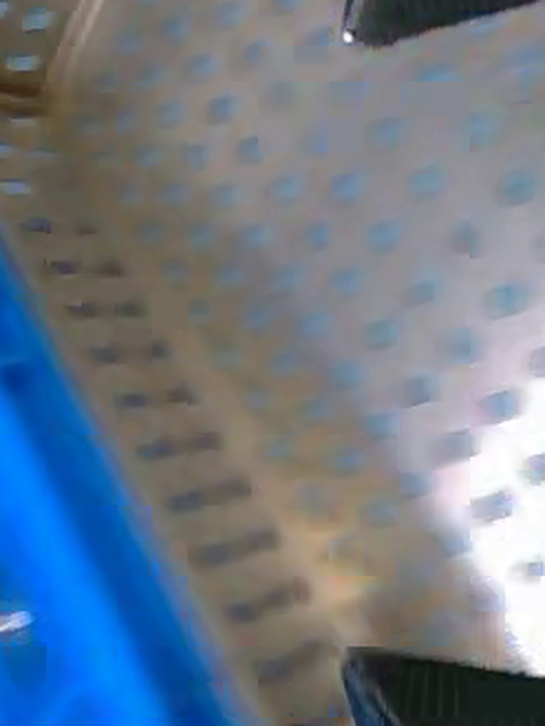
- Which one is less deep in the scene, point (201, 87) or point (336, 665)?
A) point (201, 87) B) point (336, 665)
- B
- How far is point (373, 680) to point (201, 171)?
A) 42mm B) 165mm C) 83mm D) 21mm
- B
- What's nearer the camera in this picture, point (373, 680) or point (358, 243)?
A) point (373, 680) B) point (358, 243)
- A
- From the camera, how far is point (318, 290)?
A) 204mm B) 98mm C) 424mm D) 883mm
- A
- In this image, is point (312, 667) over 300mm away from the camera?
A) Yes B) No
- B
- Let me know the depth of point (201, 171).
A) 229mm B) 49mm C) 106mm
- A
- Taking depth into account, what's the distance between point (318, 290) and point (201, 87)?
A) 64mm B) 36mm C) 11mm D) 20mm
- A
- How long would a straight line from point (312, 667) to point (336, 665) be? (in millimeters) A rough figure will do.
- 7mm.
